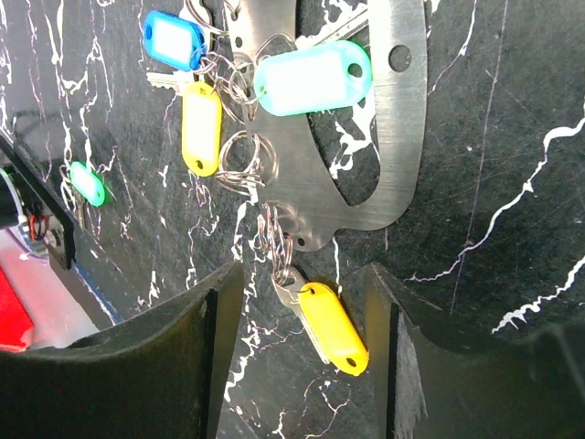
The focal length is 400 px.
If you crop this photo from the bottom edge upward, is the blue tag at pixel x=174, y=40 the last of the two to be cut away, compared with the yellow-tagged key at pixel x=345, y=352? Format: JSON

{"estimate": "yes"}

From the camera's view, which side of the yellow-tagged key at pixel x=345, y=352 should you push, left or right, to slide it toward the blue tag at pixel x=174, y=40? Format: JSON

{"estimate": "right"}

When handing tools across in bottom-to-top image order, which of the blue tag at pixel x=174, y=40 or the yellow-tagged key at pixel x=345, y=352 passes over first? Format: JSON

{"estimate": "the yellow-tagged key"}

Suppose this picture is shown in a mirrored, selfie-style preview. Does the yellow-tagged key at pixel x=345, y=352 appear on the right or left side of the blue tag at pixel x=174, y=40? Format: JSON

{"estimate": "left"}

